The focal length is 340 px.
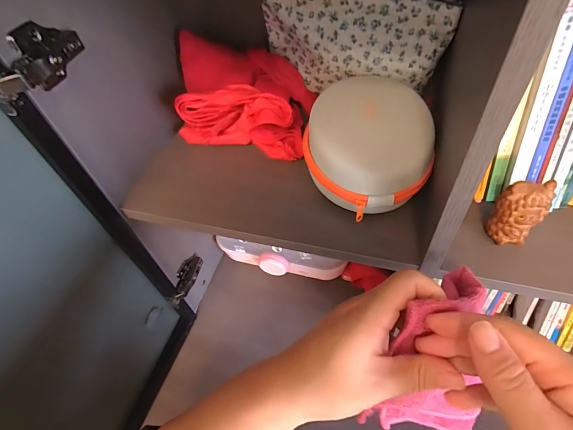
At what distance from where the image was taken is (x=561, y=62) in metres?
0.260

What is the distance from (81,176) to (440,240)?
385 mm

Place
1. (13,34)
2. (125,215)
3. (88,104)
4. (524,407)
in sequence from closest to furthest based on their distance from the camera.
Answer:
(524,407)
(13,34)
(88,104)
(125,215)

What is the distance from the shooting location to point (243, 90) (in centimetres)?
46.8

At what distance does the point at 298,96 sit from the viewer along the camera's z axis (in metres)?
0.503

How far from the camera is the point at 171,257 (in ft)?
1.936

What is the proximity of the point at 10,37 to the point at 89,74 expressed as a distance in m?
0.097

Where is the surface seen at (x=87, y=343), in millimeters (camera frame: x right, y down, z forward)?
(-271, 175, 480)

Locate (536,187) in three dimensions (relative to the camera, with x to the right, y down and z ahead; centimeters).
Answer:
(23.7, -2.6, 31.1)

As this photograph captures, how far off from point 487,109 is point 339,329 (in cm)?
16.4

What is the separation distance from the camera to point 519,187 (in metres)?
0.312

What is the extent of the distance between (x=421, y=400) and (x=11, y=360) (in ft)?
1.458

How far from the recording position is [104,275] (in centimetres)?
47.3

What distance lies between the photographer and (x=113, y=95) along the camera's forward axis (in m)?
0.431

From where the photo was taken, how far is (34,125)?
332 millimetres

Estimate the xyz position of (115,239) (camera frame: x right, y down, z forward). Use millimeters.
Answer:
(-228, 33, 470)

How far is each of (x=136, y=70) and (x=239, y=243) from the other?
355 mm

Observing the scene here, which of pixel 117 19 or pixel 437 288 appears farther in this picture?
pixel 117 19

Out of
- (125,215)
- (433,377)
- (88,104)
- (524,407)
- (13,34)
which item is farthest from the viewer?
(125,215)

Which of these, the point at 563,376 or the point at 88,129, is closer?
the point at 563,376

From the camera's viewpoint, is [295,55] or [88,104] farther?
[295,55]

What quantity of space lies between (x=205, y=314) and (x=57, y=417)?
28.8cm

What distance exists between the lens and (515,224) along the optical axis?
1.077 ft
